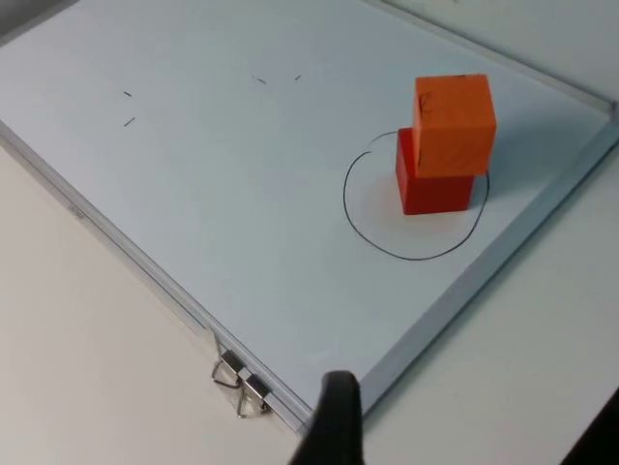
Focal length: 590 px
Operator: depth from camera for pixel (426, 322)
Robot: About 427 mm.
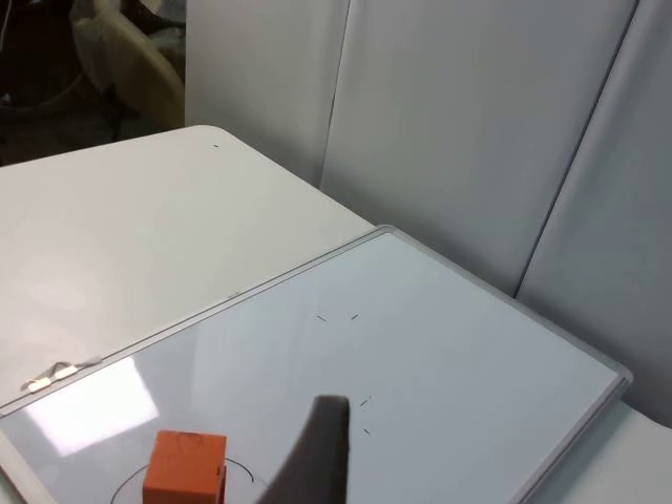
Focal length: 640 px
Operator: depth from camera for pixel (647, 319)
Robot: About 769 mm.
